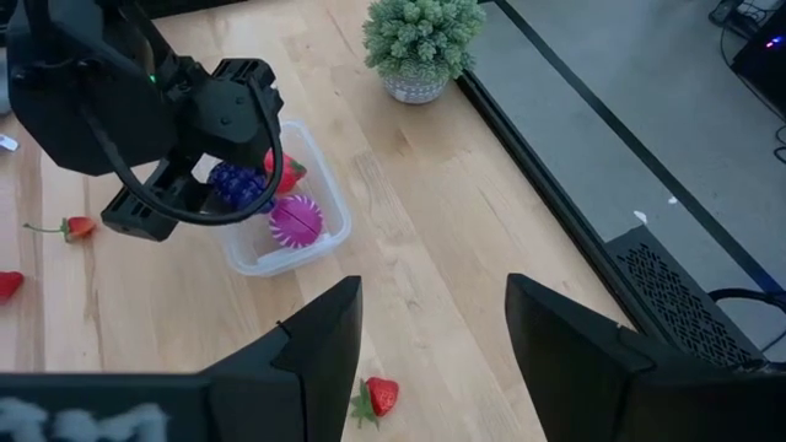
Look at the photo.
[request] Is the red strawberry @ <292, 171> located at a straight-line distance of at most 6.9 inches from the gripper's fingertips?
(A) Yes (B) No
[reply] (B) No
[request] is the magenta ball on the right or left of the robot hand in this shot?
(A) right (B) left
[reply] (B) left
